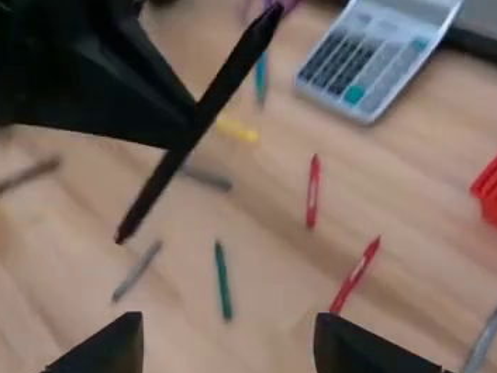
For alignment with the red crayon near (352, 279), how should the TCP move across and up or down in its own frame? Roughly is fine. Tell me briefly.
It's 14 centimeters right and 12 centimeters down.

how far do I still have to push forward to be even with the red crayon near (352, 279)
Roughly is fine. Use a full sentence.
Projected onto the approach axis, the distance from the fingertips to the red crayon near (352, 279) comes to 29 centimeters.

